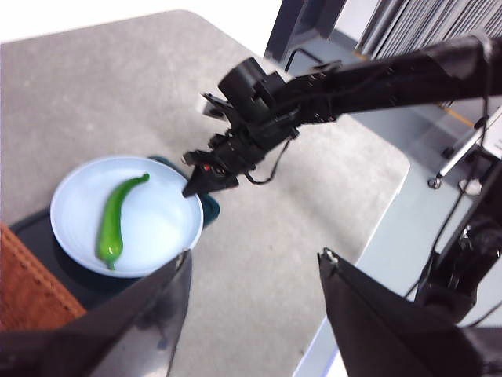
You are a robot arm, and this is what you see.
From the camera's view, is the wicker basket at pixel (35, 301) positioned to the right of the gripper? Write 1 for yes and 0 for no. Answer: 0
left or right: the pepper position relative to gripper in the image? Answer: left
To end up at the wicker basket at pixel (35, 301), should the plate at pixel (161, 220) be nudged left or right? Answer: left
